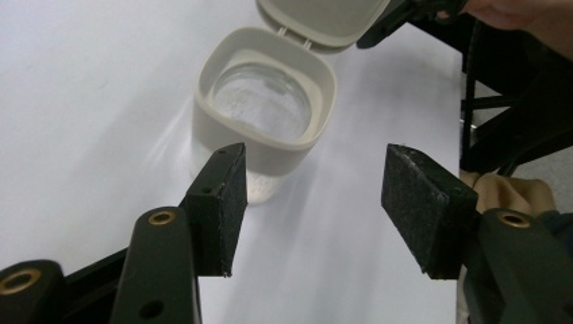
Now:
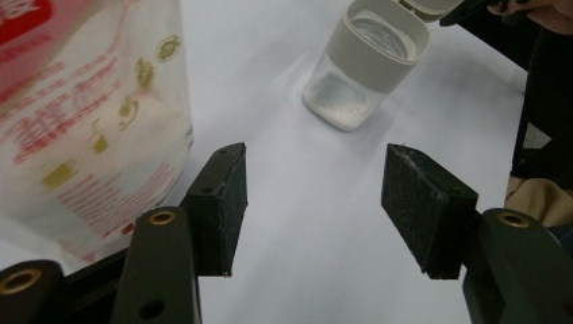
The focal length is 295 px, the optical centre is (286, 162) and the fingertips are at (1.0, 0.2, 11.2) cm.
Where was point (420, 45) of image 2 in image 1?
[327, 88]
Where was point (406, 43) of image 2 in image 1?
[306, 89]
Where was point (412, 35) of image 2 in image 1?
[313, 75]
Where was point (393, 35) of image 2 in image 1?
[289, 78]
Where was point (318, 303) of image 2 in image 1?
out of view
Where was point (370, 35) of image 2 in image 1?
[260, 77]
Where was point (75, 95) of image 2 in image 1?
out of view
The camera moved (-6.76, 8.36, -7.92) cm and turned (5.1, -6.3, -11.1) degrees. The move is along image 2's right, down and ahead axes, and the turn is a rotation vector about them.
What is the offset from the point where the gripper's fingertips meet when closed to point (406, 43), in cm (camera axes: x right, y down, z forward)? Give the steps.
Match in image 1: (306, 89)
Lens distortion: small
Without the rotation = (306, 89) rotated by (-5.1, 6.3, 11.1) degrees = (349, 124)
Parallax in y = 124 − 43 = 81 px
Pixels from centre = 124 − 162 = -38 px
Depth = (focal length × move down − pixels from centre × move ahead) ÷ parallax = (295 × 8.36 − (-38) × (-7.92)) ÷ 81 = (2466.2 − 300.96) ÷ 81 = 2165.24 ÷ 81 = 26.7 cm
Right of the camera = (x − centre x) × depth ÷ focal length = (406 − 286) × 26.7 ÷ 295 = 10.9 cm
Down from the camera = (y − centre y) × depth ÷ focal length = (43 − 162) × 26.7 ÷ 295 = -10.8 cm
Offset = (right, down, depth) − fingertips = (10.9, -10.8, 26.7) − (1.0, 0.2, 11.2) = (9.9, -11.0, 15.5) cm
Would the fingertips close on that exact spot? no
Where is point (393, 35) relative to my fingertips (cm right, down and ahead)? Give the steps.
Match in image 1: (289, 78)
Lens distortion: small
Without the rotation = (289, 78) rotated by (-5.1, 6.3, 11.1) degrees = (335, 110)
Parallax in y = 110 − 35 = 75 px
Pixels from centre = 110 − 162 = -52 px
Depth = (focal length × move down − pixels from centre × move ahead) ÷ parallax = (295 × 8.36 − (-52) × (-7.92)) ÷ 75 = (2466.2 − 411.84) ÷ 75 = 2054.36 ÷ 75 = 27.4 cm
Right of the camera = (x − centre x) × depth ÷ focal length = (393 − 286) × 27.4 ÷ 295 = 9.9 cm
Down from the camera = (y − centre y) × depth ÷ focal length = (35 − 162) × 27.4 ÷ 295 = -11.8 cm
Offset = (right, down, depth) − fingertips = (9.9, -11.8, 27.4) − (1.0, 0.2, 11.2) = (8.9, -12.0, 16.2) cm
Would the fingertips close on that exact spot? no
